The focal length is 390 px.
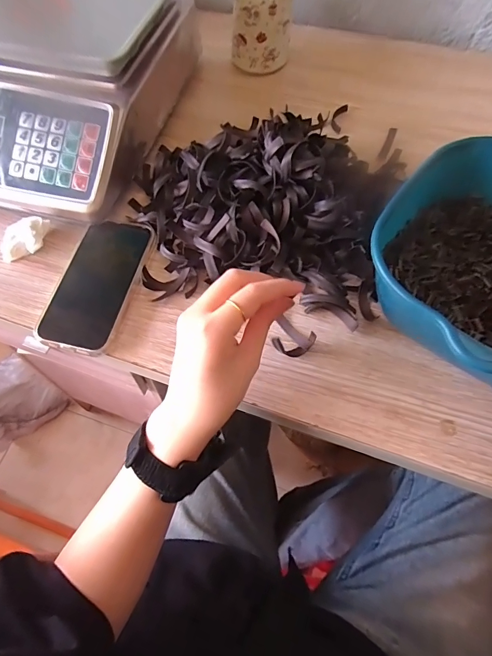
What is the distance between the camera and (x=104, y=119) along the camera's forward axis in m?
0.380

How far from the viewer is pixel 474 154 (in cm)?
36.0

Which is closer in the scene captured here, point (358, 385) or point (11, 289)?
point (358, 385)

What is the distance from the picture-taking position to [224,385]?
0.833ft

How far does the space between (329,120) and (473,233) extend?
231mm

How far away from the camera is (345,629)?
1.225ft

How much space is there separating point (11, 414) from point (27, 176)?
2.660 feet

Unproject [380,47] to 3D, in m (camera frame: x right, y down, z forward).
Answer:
(0.201, -0.429, 0.617)

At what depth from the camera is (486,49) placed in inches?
23.92

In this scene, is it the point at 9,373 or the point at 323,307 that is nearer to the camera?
the point at 323,307

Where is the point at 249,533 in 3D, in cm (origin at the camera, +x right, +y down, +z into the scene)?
(0.2, 23.6, 44.9)

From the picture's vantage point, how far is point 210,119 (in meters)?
0.521

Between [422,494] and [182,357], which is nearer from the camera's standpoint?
[182,357]

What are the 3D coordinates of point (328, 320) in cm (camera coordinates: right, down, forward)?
(7.4, -0.6, 36.9)

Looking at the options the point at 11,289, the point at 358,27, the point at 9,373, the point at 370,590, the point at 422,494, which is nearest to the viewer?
the point at 11,289

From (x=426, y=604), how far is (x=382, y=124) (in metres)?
0.543

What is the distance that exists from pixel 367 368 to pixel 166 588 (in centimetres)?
28.5

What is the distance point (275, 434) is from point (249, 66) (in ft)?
2.429

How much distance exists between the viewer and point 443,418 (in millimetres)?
333

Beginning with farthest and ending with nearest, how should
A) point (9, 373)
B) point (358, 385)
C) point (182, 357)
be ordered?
point (9, 373), point (358, 385), point (182, 357)

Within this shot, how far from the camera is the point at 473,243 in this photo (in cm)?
38.7

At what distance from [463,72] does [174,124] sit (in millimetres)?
434

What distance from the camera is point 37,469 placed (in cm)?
101.4
